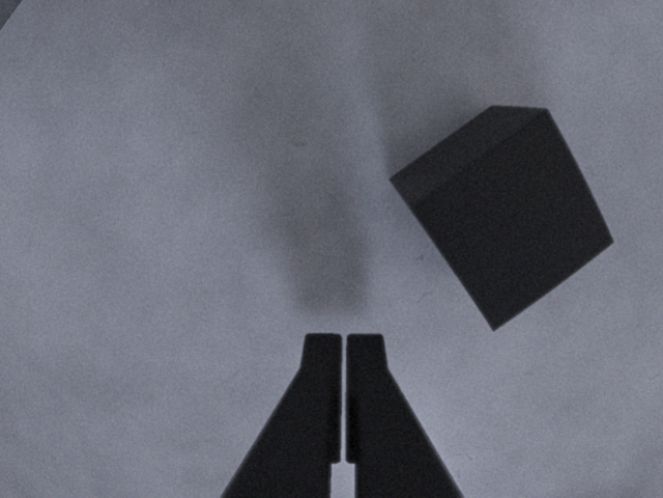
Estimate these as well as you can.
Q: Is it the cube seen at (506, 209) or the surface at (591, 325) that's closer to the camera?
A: The cube seen at (506, 209)
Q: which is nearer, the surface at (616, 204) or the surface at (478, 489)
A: The surface at (616, 204)
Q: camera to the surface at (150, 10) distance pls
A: 103 mm
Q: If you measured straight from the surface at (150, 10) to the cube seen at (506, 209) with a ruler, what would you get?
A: 101 mm
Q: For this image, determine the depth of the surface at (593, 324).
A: 132 mm
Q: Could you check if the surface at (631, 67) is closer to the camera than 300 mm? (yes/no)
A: Yes
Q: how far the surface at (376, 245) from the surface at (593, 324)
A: 79 mm
